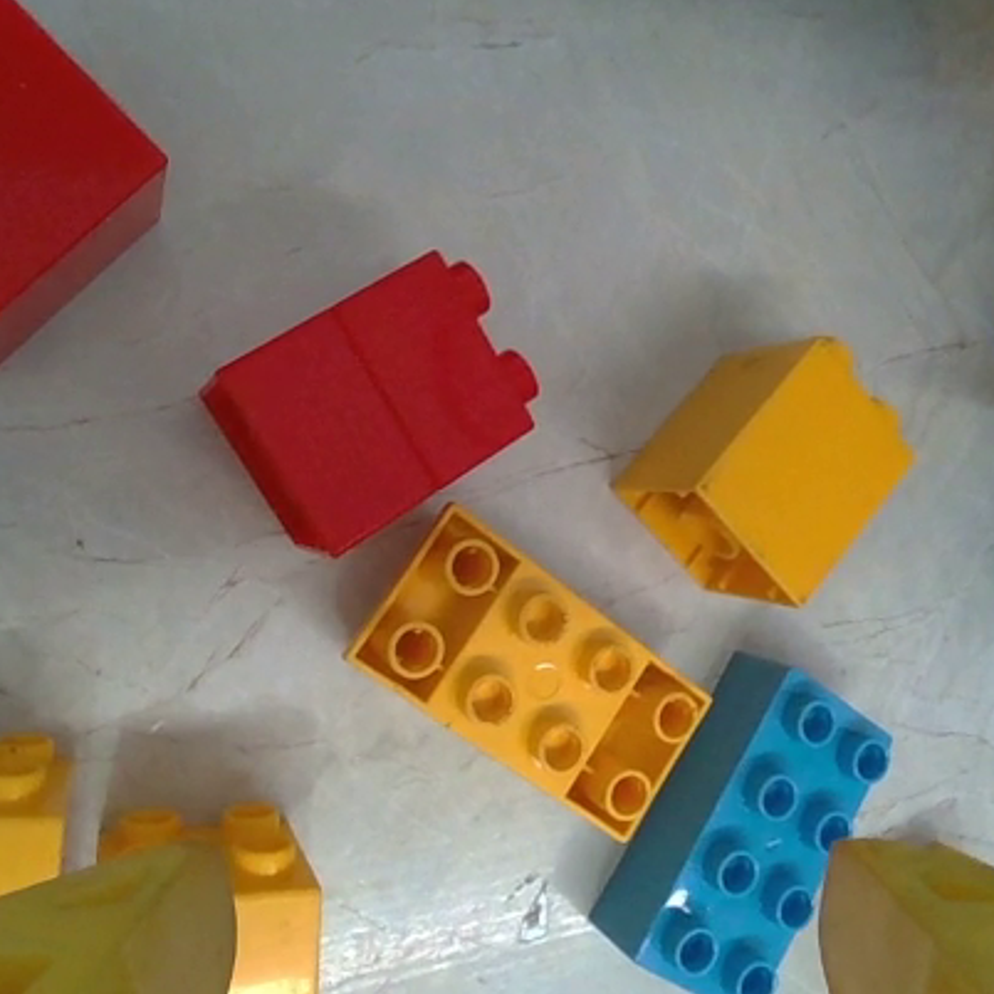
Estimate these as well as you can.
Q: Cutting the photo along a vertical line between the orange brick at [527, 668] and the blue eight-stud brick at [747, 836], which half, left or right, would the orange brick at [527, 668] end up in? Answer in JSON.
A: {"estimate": "left"}
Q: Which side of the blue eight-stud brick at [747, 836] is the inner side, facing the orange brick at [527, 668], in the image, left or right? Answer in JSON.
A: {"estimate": "left"}
